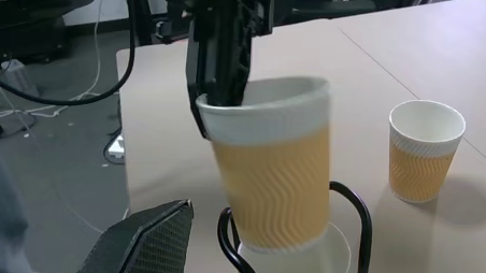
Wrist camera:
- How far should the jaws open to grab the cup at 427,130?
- Around 58 mm.
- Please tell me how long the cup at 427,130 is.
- Around 98 mm.
